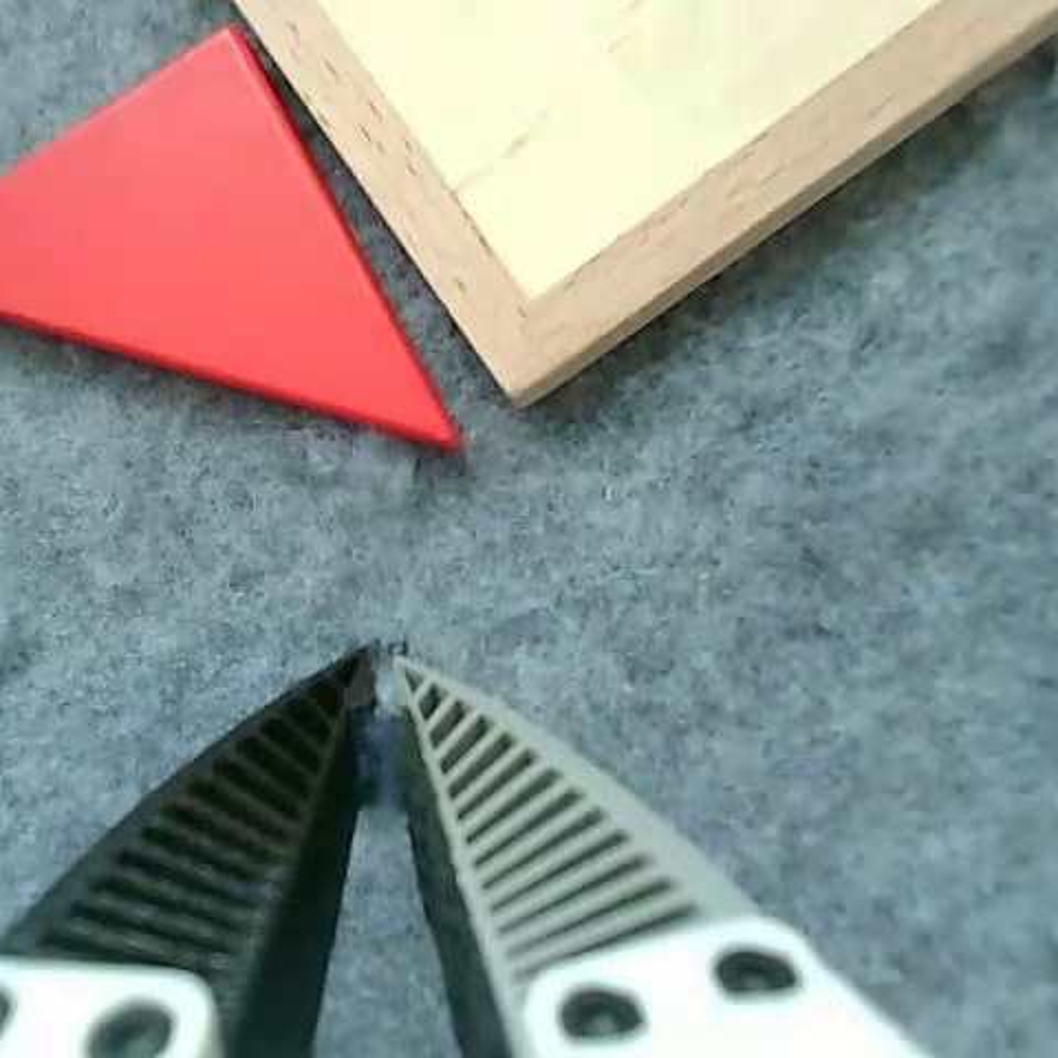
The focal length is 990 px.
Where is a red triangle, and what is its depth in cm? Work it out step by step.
Pixel: (173, 236)
Endpoints: (161, 363), (250, 54)
Size in the image = √((250 − 161)² + (363 − 54)²) = 322 px
Physical size ≈ 4.5 cm
Distance from the camera = focal length × physical size / size in the image = 990 × 4.5 / 322 = 13.8 cm
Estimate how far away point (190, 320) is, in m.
0.139
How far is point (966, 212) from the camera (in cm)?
12.6
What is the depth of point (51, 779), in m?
0.151
